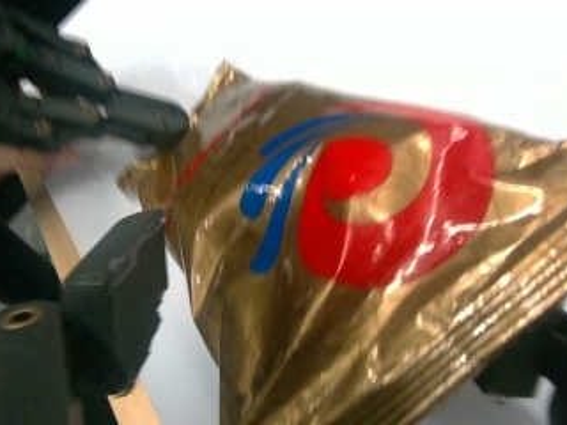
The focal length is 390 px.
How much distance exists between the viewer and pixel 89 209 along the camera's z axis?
22.6cm

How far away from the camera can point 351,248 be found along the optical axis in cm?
7.4

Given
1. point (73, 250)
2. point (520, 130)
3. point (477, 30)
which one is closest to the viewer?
point (520, 130)

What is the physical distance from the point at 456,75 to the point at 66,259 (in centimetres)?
22.2

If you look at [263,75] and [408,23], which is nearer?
[408,23]

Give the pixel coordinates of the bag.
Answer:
(376, 266)

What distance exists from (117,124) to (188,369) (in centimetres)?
12.2

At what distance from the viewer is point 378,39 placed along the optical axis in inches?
7.19

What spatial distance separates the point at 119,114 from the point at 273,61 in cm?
8.6

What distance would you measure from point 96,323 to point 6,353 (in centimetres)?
1.4

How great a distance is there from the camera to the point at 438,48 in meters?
0.168

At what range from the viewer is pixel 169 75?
24.3 cm

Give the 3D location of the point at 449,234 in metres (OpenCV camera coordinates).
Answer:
(0.029, 0.004, 0.071)

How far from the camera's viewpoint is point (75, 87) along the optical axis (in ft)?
0.639

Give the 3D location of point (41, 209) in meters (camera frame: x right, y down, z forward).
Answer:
(-0.163, -0.002, 0.247)

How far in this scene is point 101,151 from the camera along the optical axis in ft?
0.796

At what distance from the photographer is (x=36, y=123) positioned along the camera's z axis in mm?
175
